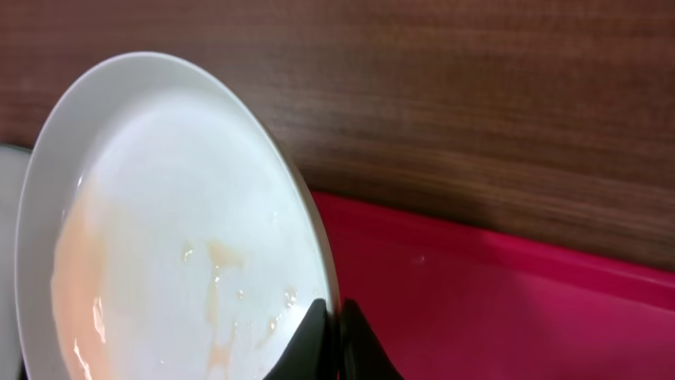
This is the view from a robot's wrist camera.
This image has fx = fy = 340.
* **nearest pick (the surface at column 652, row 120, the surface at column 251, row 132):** the surface at column 251, row 132
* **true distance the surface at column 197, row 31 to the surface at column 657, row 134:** 26.6 cm
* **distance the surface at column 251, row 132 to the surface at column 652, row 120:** 17.1 cm
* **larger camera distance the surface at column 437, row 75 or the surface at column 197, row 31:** the surface at column 197, row 31
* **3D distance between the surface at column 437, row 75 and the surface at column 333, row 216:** 9.3 cm
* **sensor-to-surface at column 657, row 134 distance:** 14.7 cm
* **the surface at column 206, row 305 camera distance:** 13.1 cm
